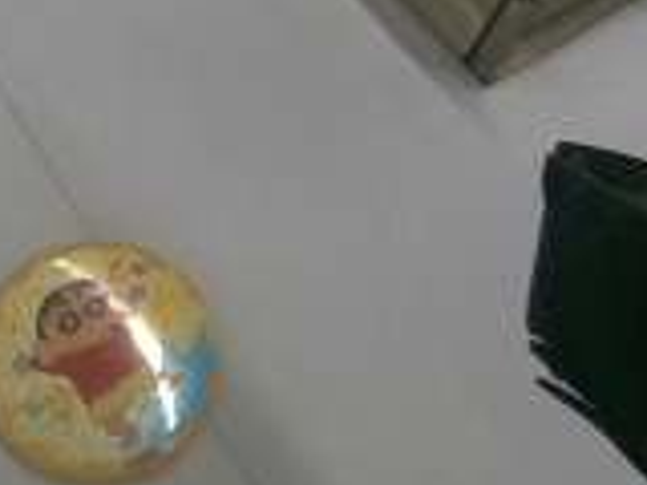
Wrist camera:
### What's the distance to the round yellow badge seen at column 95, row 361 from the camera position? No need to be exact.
Roughly 15 centimetres.

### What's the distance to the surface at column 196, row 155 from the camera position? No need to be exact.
Roughly 19 centimetres.

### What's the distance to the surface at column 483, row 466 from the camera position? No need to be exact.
Roughly 17 centimetres.

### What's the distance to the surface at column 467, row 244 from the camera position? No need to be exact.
Roughly 19 centimetres.

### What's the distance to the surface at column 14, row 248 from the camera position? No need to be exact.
Roughly 17 centimetres.

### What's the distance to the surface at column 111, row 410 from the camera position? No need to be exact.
Roughly 15 centimetres.

